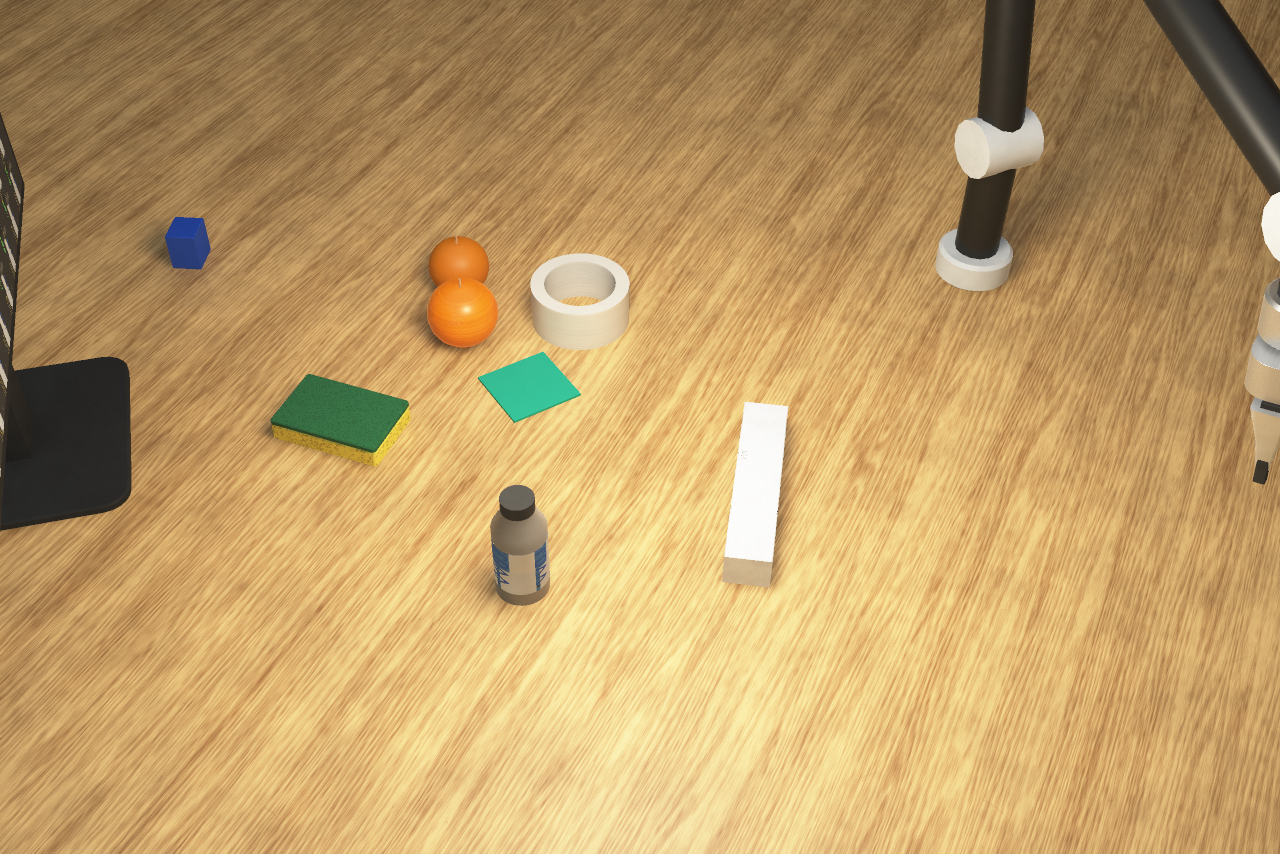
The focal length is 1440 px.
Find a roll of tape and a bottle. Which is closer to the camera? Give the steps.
Roll of tape: pixel (578, 283), depth ≈ 157.4 cm
Bottle: pixel (520, 548), depth ≈ 121.9 cm
Depths: 121.9 < 157.4
Closer: bottle
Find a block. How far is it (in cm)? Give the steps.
Position in the image: (188, 243)
Endpoints: (188, 217), (188, 268)
Apparent size = 268 − 217 = 51 px
True size ≈ 5.6 cm
Distance = focal length × true size ÷ apparent size = 1440 × 5.6 ÷ 51 = 158.1 cm
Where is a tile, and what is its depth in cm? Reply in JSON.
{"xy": [529, 386], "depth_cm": 147.5}
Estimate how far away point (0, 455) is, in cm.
122.2
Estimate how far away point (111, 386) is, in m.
1.457
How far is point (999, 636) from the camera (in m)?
1.253
